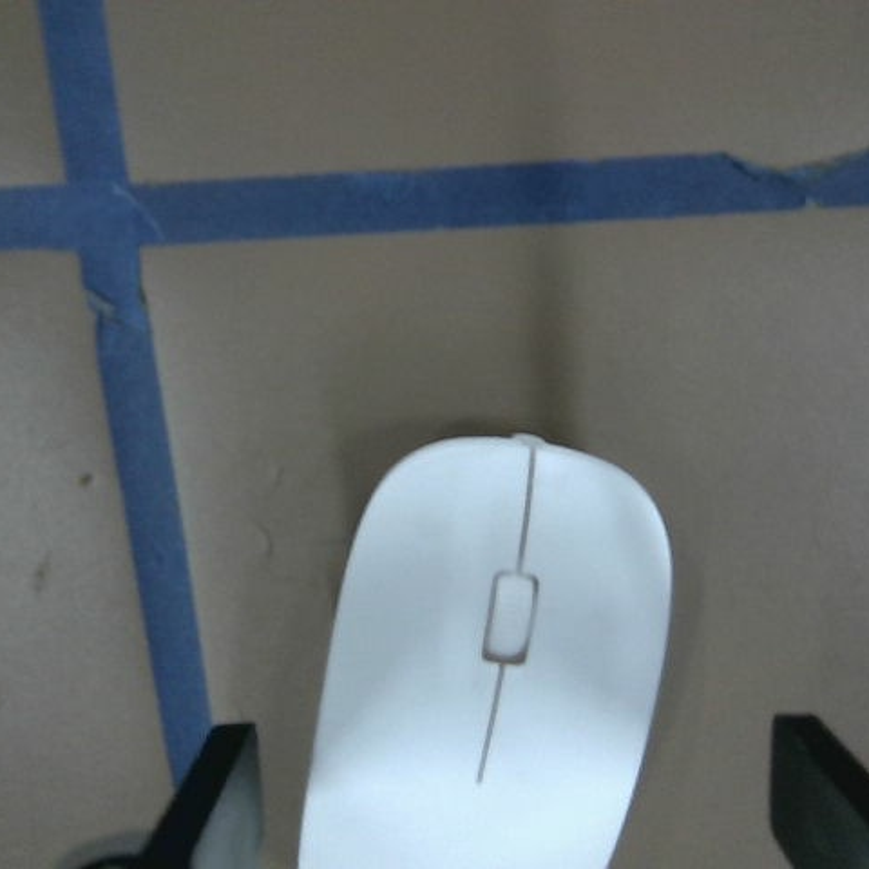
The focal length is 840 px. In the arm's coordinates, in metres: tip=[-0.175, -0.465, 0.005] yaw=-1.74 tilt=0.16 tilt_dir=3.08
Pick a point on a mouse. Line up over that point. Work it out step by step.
Mouse: pixel (489, 670)
Going straight down, the gripper lands at: (511, 743)
Offset right in the image: about -0.005 m
Offset up in the image: about 0.021 m
Image right, in the arm's axes = (cos(yaw), sin(yaw)) = (cos(-1.74), sin(-1.74)) = (-0.168, -0.986)
Image up, in the arm's axes = (-sin(yaw), cos(yaw)) = (0.986, -0.168)
Move = offset right * image right + offset up * image up = -0.005 * (-0.168, -0.986) + 0.021 * (0.986, -0.168) = (0.022, 0.001) m
New position = tip + move = (-0.175, -0.465) + (0.022, 0.001) = (-0.153, -0.464) m
Length of the move = sqrt(0.022^2 + 0.001^2) = 0.022 m
Already lined up (within 0.02 m)? 0.022 >= 0.02, so no
